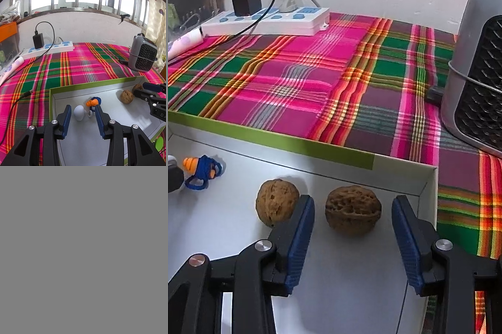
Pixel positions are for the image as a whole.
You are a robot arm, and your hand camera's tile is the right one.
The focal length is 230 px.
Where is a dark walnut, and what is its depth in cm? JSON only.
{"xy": [352, 211], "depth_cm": 12.0}
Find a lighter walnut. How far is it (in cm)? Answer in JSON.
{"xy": [277, 201], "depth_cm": 12.5}
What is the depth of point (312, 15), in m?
0.313
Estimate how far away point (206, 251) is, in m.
0.119
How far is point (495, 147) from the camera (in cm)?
15.7
